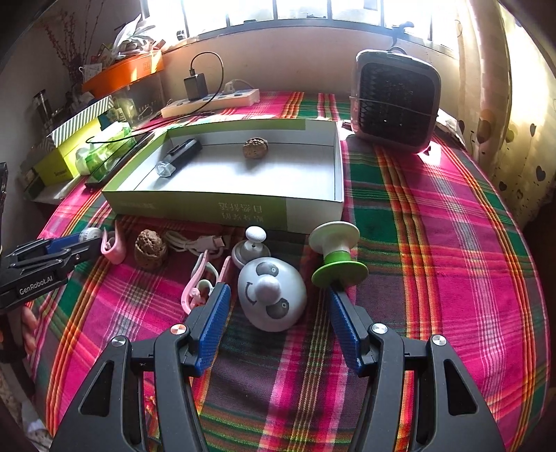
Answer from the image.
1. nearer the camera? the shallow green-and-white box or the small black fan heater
It looks like the shallow green-and-white box is nearer.
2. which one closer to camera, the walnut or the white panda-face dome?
The white panda-face dome is in front.
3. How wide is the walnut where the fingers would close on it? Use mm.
About 28 millimeters, judging by the image.
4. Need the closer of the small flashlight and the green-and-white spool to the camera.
It's the green-and-white spool.
